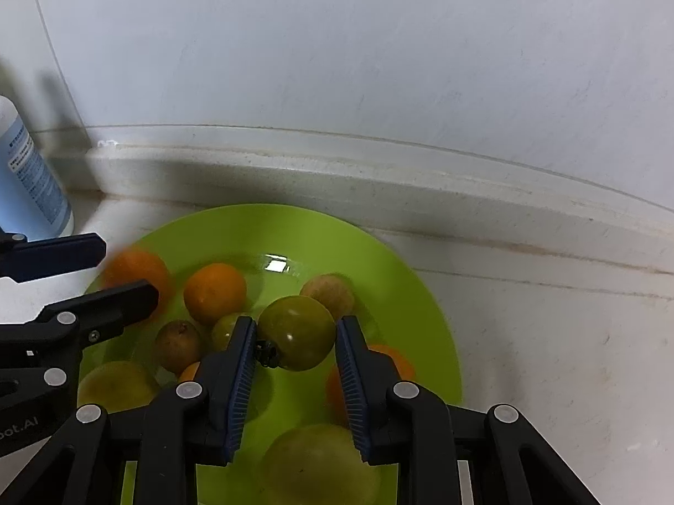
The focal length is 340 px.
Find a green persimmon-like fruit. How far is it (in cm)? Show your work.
Position in the image: (300, 332)
Endpoints: (293, 371), (299, 295)
Span in the image = √((299 − 293)² + (371 − 295)²) = 76 px
Physical span ≈ 2.7 cm
Distance = focal length × physical span ÷ span in the image = 340 × 2.7 ÷ 76 = 12.1 cm
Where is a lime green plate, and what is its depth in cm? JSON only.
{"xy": [424, 296], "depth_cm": 17.4}
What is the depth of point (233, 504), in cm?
12.3
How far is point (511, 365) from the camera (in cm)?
16.3
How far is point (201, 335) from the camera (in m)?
0.171
